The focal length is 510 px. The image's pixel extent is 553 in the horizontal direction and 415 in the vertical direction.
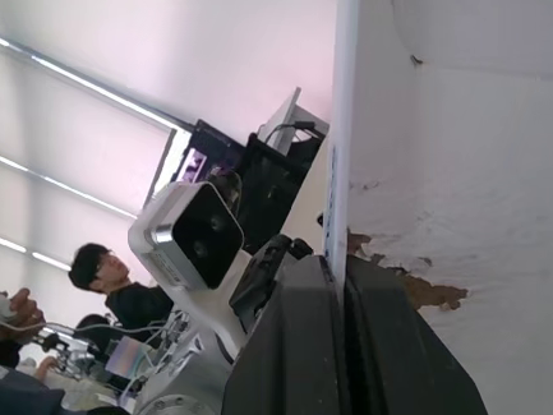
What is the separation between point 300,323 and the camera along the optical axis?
0.231ft

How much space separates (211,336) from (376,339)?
0.737ft

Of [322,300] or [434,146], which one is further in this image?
[434,146]

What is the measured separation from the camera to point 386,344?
67 millimetres

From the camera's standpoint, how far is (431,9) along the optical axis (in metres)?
0.12

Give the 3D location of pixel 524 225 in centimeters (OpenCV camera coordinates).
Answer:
(5.6, 0.4, 11.2)

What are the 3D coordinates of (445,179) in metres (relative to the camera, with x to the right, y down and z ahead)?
(0.038, -0.006, 0.114)

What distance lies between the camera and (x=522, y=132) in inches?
4.67

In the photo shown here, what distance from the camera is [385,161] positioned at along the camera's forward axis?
0.378 feet

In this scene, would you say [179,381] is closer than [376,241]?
No

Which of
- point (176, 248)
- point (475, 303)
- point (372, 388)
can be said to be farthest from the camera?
point (176, 248)

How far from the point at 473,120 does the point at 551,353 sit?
0.06 metres

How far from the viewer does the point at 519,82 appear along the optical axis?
0.12 metres

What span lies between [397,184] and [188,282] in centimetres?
15.6

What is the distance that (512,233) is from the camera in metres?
0.11

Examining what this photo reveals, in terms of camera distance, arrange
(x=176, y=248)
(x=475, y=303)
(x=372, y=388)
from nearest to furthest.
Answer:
(x=372, y=388) → (x=475, y=303) → (x=176, y=248)

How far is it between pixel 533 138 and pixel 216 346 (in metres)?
0.21

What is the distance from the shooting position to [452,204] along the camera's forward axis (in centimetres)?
11.2

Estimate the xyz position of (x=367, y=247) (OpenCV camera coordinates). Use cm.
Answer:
(2.1, 0.9, 11.3)

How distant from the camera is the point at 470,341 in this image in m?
0.11

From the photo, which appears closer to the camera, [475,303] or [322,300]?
[322,300]

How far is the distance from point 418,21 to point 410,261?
0.192 feet
